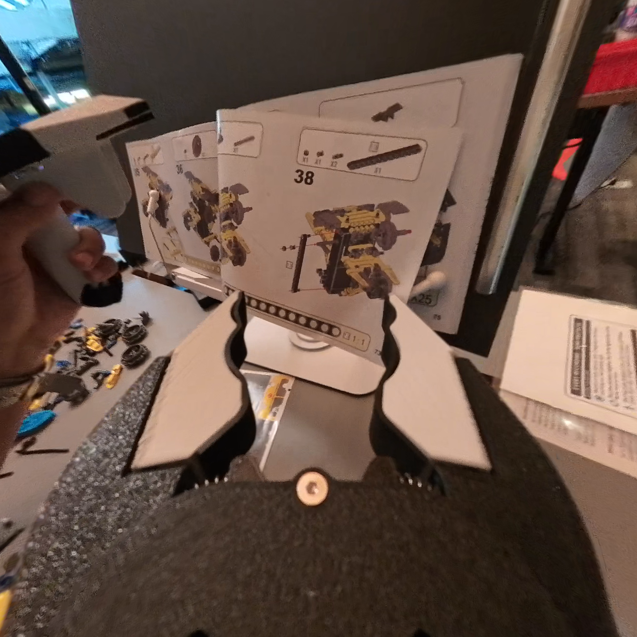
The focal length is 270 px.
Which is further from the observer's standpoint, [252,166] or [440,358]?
[252,166]

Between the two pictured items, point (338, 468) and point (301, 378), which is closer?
point (338, 468)

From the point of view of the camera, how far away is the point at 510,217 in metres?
0.125

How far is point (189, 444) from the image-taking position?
64mm

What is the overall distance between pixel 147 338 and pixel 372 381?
384mm

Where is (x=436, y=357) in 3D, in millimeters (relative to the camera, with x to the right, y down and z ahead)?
(40, 13, 90)

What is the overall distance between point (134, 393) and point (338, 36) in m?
0.191

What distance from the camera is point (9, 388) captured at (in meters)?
0.205

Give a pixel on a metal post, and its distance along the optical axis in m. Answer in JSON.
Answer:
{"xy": [537, 138], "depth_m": 0.111}

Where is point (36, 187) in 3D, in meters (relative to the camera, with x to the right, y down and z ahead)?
(-0.176, -0.082, 0.167)

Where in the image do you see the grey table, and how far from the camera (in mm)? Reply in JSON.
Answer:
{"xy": [165, 310], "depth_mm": 508}

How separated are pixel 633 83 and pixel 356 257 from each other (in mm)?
1414

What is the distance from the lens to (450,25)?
11.5cm

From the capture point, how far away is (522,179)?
0.387 ft

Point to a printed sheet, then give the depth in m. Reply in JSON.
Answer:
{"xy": [586, 362], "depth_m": 0.285}

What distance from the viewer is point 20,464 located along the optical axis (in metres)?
0.321

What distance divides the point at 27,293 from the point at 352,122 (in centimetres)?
24.3

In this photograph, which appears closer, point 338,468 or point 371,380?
point 338,468

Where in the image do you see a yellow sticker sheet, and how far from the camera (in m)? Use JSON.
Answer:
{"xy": [272, 396], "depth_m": 0.327}

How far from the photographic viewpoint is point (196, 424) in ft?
0.223

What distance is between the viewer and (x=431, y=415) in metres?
0.071
